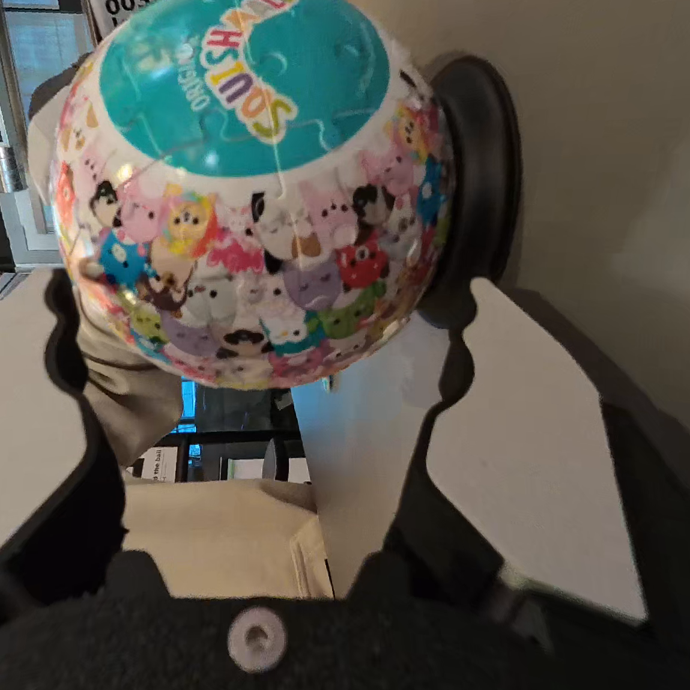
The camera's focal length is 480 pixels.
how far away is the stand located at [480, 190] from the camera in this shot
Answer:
14.1 cm
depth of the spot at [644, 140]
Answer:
10.1 cm
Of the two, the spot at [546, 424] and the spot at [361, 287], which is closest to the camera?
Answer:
the spot at [546, 424]
